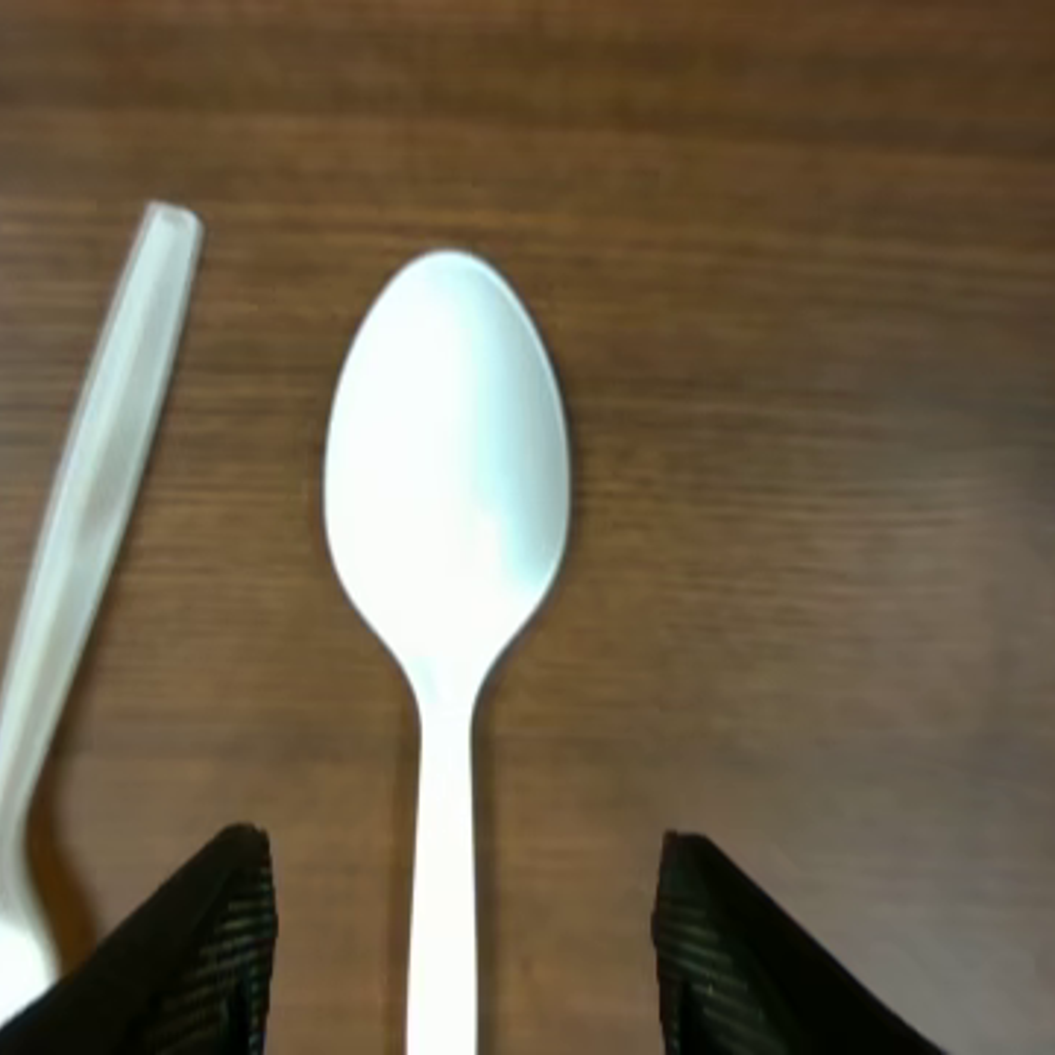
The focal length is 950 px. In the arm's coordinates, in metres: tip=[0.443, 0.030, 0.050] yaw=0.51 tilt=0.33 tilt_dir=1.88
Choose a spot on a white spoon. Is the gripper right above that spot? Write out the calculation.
White spoon: pixel (449, 443)
Where the gripper would land: (439, 703)
Gap right in the image ≈ 0.001 m
Gap up in the image ≈ 0.041 m
Image right, in the arm's axes = (cos(yaw), sin(yaw)) = (cos(0.51), sin(0.51)) = (0.873, 0.488)
Image up, in the arm's axes = (-sin(yaw), cos(yaw)) = (-0.488, 0.873)
Move = gap right × image right + gap up × image up = 0.001 × (0.873, 0.488) + 0.041 × (-0.488, 0.873) = (-0.019, 0.036) m
Goal = tip + move = (0.443, 0.030) + (-0.019, 0.036) = (0.424, 0.066) m
Distance to move = √((-0.019)² + 0.036²) = 0.041 m
Lined up (within 0.02 m)? 0.041 ≥ 0.02, so no
